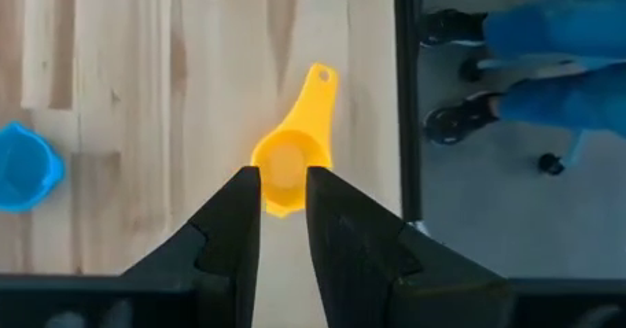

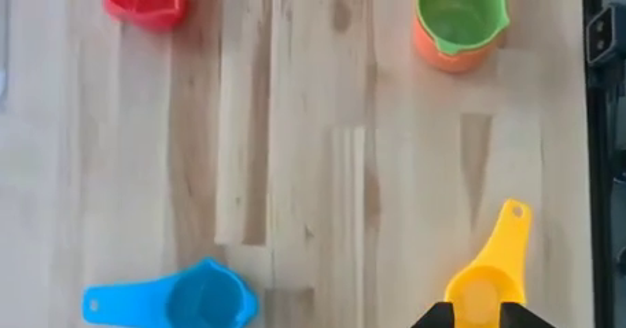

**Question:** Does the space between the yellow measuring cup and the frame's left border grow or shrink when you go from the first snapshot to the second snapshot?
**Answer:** grow

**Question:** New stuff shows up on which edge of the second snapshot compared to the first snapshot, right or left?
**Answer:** left

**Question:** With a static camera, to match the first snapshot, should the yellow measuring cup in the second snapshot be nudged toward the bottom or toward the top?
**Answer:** toward the top

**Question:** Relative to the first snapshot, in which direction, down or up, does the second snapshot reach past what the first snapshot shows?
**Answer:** up

